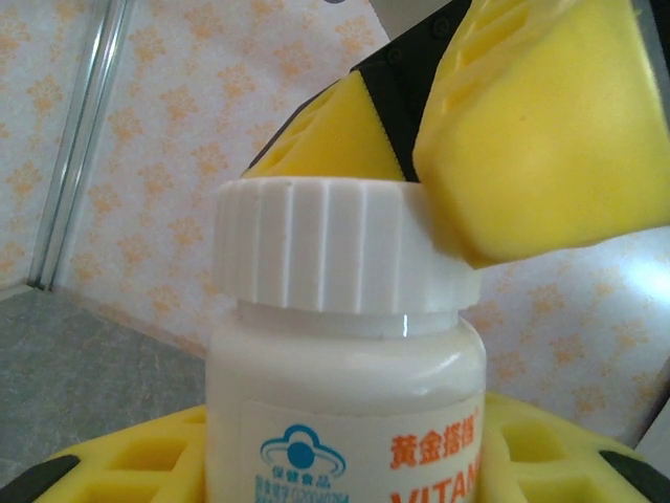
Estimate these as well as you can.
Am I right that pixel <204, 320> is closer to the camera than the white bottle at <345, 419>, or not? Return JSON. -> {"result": false}
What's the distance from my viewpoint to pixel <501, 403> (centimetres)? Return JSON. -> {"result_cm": 7.2}
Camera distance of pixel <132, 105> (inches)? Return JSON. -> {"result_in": 24.6}
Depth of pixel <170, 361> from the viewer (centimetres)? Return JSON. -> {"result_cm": 59.5}
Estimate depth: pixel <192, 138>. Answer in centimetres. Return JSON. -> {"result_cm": 62.9}
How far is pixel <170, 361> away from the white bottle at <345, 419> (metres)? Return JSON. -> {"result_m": 0.613}
